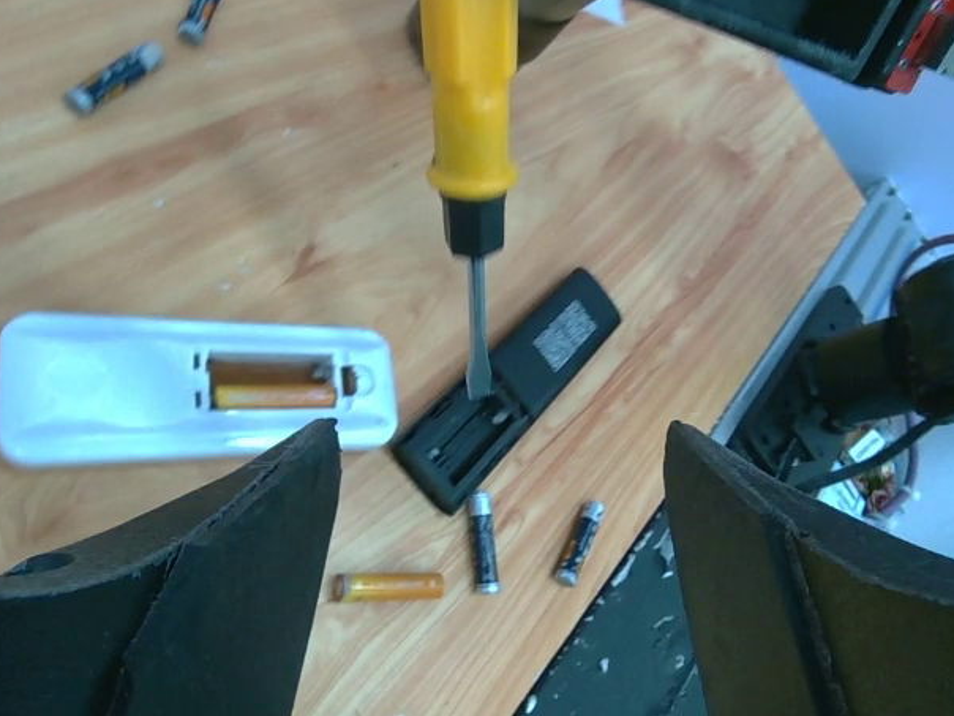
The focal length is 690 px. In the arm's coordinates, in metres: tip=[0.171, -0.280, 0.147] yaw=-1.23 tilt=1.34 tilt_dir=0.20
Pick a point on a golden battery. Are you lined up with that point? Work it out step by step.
Golden battery: at (357, 587)
Spot straight below the gripper: (305, 525)
Offset right in the picture ≈ 0.020 m
Offset up in the picture ≈ -0.021 m
Picture right, in the arm's axes = (cos(yaw), sin(yaw)) = (cos(-1.23), sin(-1.23)) = (0.334, -0.942)
Picture up, in the arm's axes = (-sin(yaw), cos(yaw)) = (0.942, 0.334)
Move = offset right · picture right + offset up · picture up = 0.020 · (0.334, -0.942) + (-0.021) · (0.942, 0.334) = (-0.013, -0.026) m
New position = tip + move = (0.171, -0.280) + (-0.013, -0.026) = (0.158, -0.306) m
Length of the move = √((-0.013)² + (-0.026)²) = 0.029 m
Lined up (within 0.02 m)? 0.029 ≥ 0.02, so no
